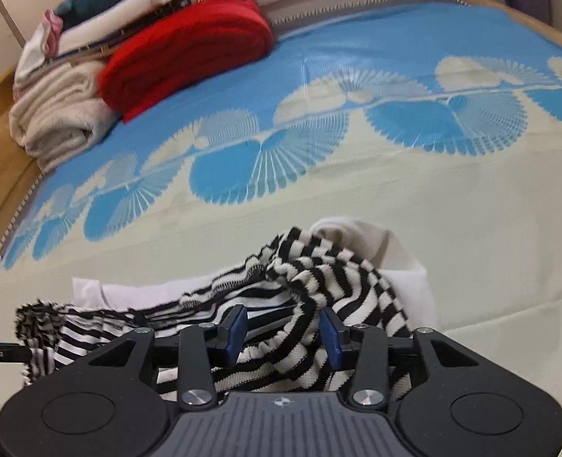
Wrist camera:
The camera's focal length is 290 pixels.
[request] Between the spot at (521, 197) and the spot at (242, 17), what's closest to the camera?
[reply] the spot at (521, 197)
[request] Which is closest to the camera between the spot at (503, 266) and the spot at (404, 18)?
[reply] the spot at (503, 266)
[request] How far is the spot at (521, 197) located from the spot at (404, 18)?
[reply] 79 centimetres
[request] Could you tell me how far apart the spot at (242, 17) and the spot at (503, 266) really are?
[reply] 86 centimetres
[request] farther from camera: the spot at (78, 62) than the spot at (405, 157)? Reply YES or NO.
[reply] YES
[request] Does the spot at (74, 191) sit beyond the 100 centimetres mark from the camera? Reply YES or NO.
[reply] NO
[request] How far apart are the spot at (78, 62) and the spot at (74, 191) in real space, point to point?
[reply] 54 centimetres
